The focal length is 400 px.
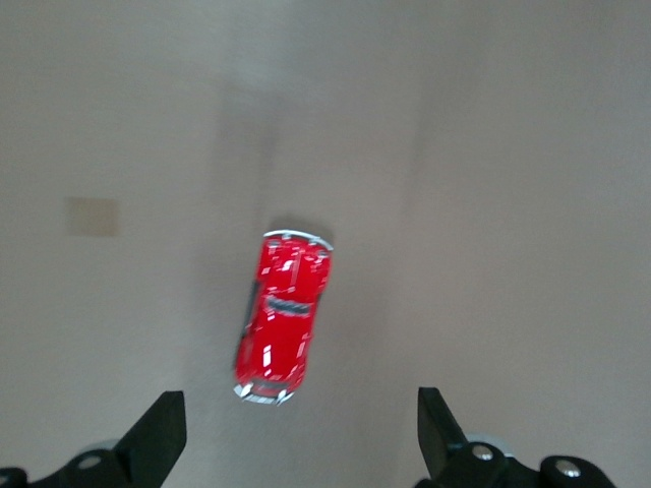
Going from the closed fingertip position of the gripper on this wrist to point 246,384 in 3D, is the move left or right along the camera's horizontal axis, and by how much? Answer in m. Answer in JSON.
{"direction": "left", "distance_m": 0.042}

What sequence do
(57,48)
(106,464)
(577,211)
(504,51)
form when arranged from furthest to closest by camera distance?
(577,211) → (504,51) → (57,48) → (106,464)

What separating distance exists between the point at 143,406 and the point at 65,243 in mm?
118

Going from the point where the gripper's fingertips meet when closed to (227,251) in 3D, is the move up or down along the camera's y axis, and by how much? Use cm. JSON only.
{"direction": "up", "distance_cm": 6.0}

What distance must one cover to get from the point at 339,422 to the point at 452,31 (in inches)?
11.07

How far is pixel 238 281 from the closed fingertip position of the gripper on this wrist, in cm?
11.5

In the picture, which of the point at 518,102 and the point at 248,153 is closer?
the point at 248,153

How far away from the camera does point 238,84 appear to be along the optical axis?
240mm

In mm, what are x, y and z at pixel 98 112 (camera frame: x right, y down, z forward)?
(-136, -80, 230)

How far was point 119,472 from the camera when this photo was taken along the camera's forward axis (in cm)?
9.9

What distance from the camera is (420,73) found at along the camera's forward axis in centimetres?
25.5

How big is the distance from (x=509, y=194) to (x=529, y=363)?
0.134m

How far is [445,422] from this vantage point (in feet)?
0.398

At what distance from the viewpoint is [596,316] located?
1.011ft

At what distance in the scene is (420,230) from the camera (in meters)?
0.274

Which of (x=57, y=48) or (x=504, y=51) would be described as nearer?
(x=57, y=48)

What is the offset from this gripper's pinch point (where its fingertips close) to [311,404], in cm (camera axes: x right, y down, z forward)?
(-0.2, 5.0, 11.9)

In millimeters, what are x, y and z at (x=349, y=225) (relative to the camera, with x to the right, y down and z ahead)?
(14, -16, 266)

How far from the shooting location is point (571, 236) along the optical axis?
11.52 inches

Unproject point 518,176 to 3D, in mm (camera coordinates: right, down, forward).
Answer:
(134, -51, 278)

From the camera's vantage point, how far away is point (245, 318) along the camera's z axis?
0.266 metres

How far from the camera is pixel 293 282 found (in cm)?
23.6

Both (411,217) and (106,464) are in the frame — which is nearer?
(106,464)

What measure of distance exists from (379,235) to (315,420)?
0.142 meters

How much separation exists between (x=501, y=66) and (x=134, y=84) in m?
0.234

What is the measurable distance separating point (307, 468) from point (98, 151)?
260 mm

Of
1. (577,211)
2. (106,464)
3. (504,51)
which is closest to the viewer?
(106,464)
